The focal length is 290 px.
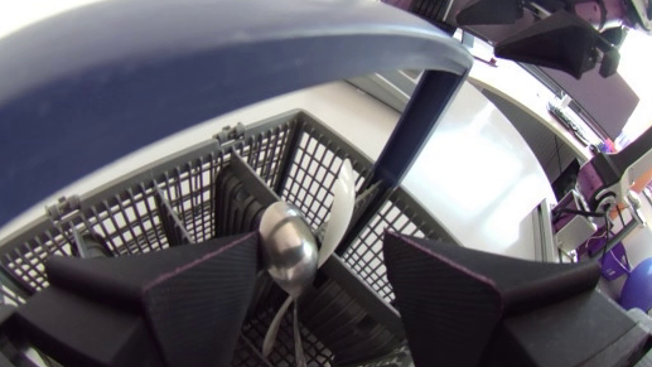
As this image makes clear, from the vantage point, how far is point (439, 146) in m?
0.453

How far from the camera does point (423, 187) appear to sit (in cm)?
36.9

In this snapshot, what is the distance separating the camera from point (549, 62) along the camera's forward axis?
15.8 cm

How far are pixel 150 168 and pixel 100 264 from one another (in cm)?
8.6

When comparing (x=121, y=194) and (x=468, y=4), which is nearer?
(x=121, y=194)

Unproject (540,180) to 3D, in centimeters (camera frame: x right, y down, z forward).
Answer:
(50.0, 0.4, 53.2)

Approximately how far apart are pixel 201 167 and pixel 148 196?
0.034 m

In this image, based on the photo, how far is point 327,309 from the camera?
0.145 meters

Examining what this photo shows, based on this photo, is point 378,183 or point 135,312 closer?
point 135,312

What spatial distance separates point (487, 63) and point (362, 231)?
1452 mm

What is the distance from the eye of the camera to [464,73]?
0.099 m

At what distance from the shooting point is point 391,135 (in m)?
0.145

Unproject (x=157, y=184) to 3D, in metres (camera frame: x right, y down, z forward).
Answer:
(-0.085, 0.002, 0.126)

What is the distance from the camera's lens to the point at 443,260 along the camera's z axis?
0.210 ft

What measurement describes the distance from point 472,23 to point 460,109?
449 millimetres

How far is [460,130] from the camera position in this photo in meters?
0.531

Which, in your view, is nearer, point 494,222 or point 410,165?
point 410,165
